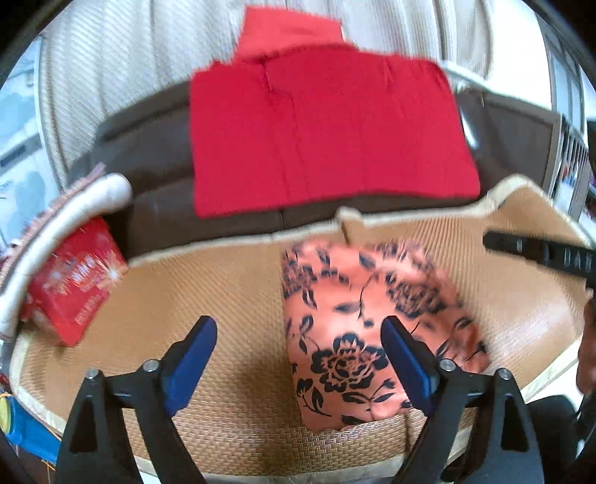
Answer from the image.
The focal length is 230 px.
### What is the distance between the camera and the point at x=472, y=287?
291 mm from the camera.

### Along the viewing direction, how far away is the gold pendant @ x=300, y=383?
I don't see the gold pendant anywhere in the frame.

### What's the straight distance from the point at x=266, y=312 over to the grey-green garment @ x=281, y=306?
No grey-green garment in view, so I can't say.

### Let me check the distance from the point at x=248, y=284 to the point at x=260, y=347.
124 mm

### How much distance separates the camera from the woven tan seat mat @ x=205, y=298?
It's about 343 mm away.

